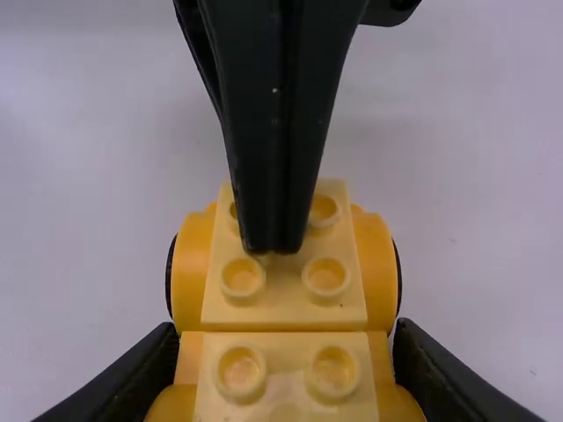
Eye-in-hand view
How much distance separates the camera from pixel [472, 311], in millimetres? 112 millimetres
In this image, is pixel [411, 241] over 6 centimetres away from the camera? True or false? true
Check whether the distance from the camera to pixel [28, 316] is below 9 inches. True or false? true
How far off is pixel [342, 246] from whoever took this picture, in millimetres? 71 millimetres
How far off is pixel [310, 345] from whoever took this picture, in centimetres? 6 centimetres
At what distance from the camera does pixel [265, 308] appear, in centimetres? 6 centimetres
